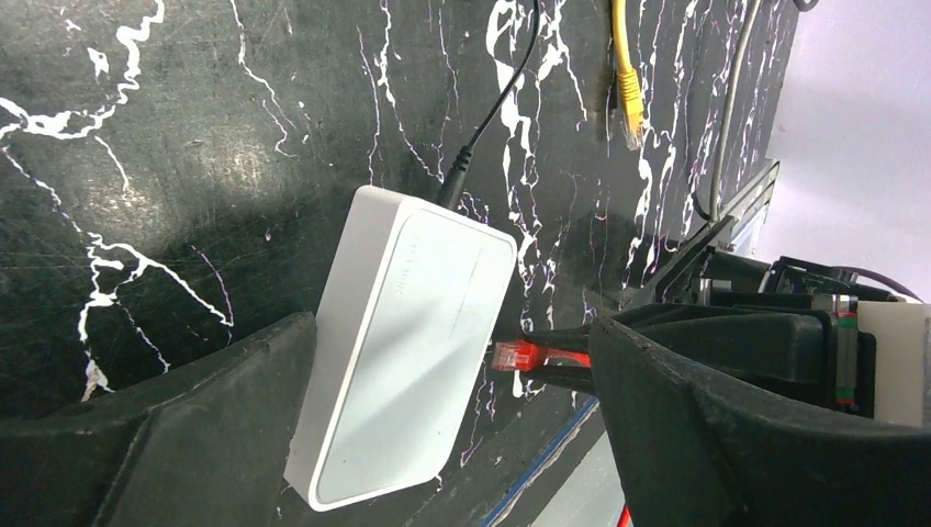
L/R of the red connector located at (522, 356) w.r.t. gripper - right
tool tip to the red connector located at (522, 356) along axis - 3.1 centimeters
